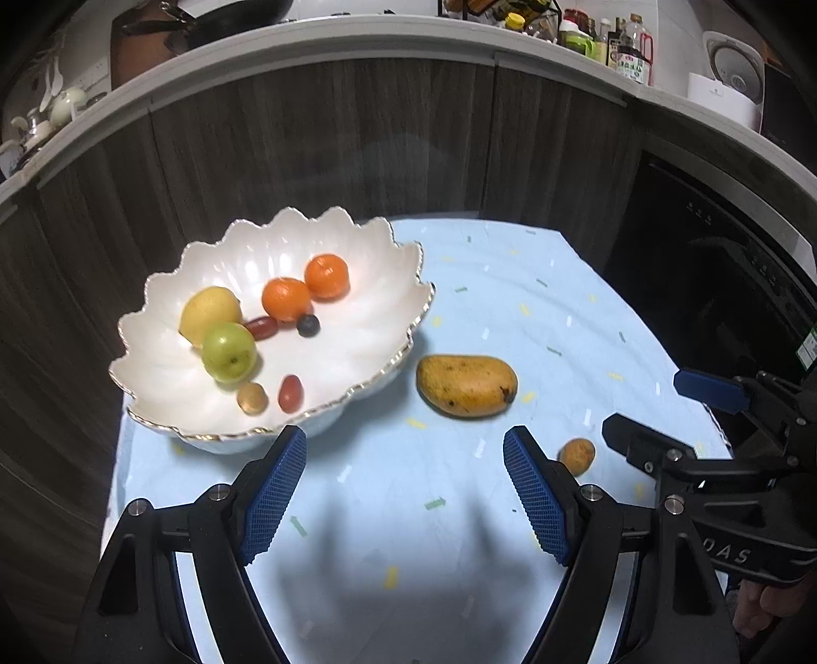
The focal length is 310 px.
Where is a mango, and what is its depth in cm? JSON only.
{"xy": [466, 386], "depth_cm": 21.0}
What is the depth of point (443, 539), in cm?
16.6
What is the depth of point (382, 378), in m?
0.177
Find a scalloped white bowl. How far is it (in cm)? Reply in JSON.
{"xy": [361, 347], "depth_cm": 26.1}
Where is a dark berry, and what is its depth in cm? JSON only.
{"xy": [307, 324], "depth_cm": 26.7}
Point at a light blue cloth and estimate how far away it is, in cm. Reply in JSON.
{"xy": [387, 577], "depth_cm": 14.9}
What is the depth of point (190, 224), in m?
0.444
